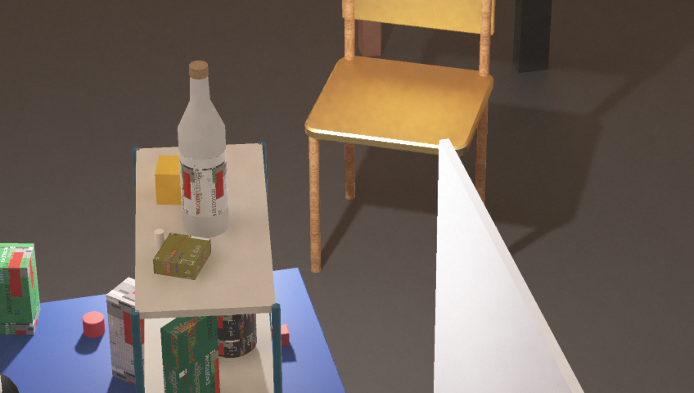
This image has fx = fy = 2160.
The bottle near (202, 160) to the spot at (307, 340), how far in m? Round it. Approx. 0.9 meters
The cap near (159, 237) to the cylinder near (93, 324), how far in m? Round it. Approx. 0.8 meters
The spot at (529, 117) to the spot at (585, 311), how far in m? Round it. Approx. 1.0 meters
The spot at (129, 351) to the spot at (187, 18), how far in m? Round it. Approx. 3.2 meters
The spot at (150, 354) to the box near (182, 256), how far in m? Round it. Approx. 0.3 meters
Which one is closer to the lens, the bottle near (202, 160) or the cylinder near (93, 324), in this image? The bottle
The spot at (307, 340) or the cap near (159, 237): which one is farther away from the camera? The spot at (307, 340)
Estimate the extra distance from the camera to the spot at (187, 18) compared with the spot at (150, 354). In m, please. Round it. Approx. 3.4 meters
